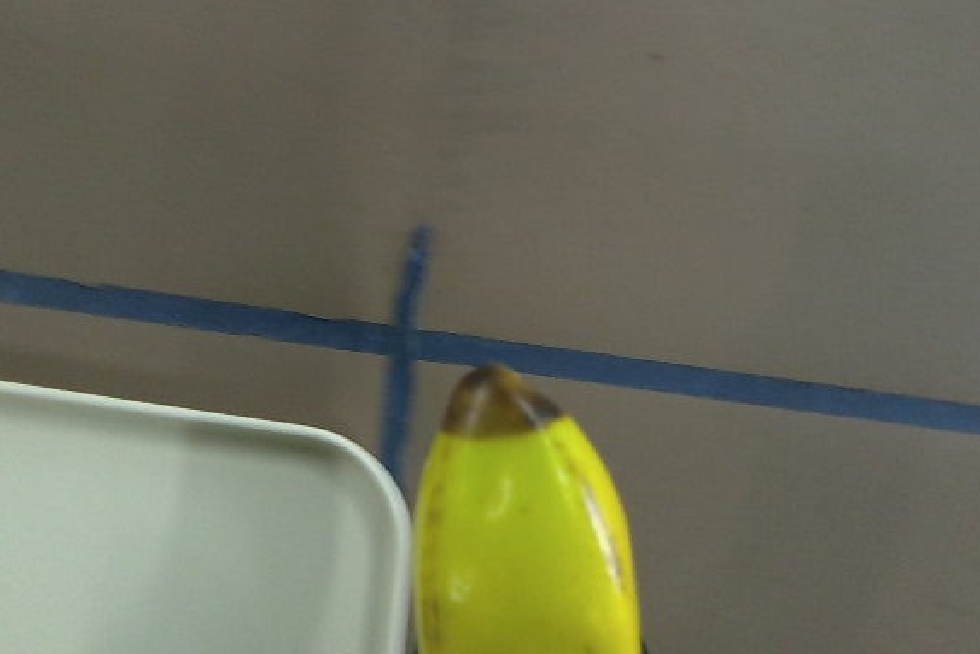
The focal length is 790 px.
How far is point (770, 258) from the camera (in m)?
0.274
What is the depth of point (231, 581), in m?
0.246
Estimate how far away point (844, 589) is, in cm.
26.2
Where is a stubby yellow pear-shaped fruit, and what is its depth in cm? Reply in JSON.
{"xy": [525, 547], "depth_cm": 13.1}
